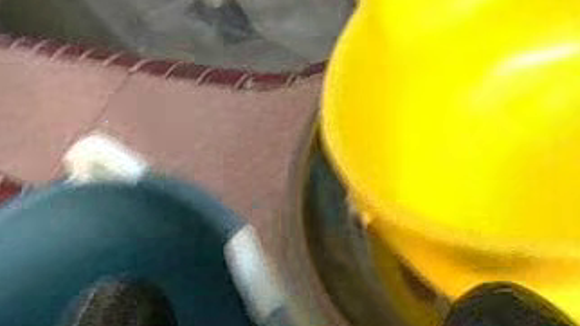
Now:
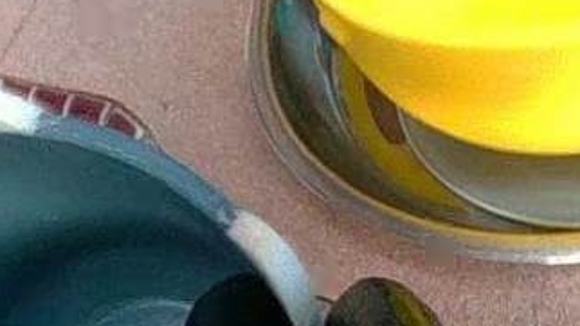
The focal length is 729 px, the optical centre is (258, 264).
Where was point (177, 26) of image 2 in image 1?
[222, 159]
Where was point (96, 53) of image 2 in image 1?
hidden
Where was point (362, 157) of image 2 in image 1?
[389, 311]
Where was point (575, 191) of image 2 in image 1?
out of view
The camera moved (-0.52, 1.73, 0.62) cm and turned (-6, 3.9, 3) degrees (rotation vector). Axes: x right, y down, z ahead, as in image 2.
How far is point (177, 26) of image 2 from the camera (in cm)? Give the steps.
Same point in image 1: (222, 159)
Lens distortion: small
With the camera's turn undone = (222, 159) rotated by (6, -3.9, -3) degrees = (163, 82)
Disparity in y = 82 - 26 = 56 px
Pixels from centre = 82 - 264 = -182 px
Depth = (focal length · move down - pixels from centre · move ahead) / disparity = (729 · 1.73 - (-182) · 0.62) / 56 = (1261.17 - (-112.84)) / 56 = 1374.01 / 56 = 24.5 cm
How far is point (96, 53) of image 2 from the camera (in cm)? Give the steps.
Same point in image 1: hidden, so can't triangulate
Depth by eye ≈ 25.5 cm
